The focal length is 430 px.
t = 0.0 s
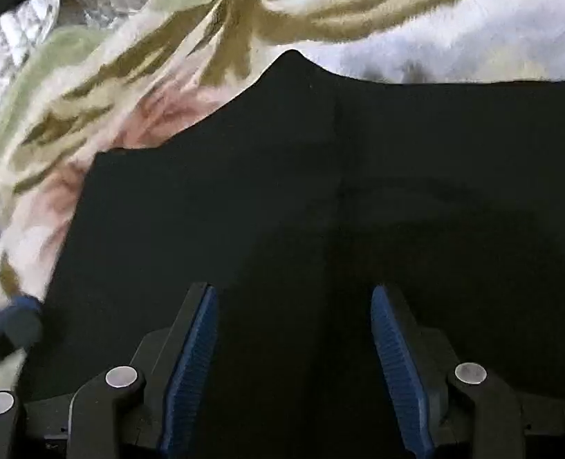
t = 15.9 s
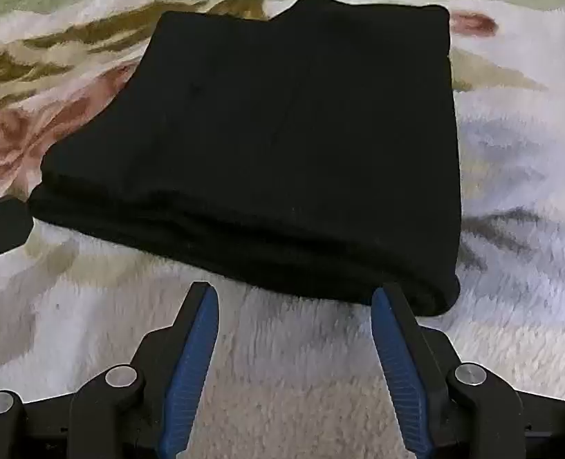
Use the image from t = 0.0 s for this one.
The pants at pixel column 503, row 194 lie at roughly 10.9 cm from the camera.
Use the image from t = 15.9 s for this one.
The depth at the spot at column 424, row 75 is 19.3 cm.
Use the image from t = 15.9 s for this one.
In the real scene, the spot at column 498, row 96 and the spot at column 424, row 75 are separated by 5.4 cm, point to point.
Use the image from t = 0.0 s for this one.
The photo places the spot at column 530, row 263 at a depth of 9.8 cm.
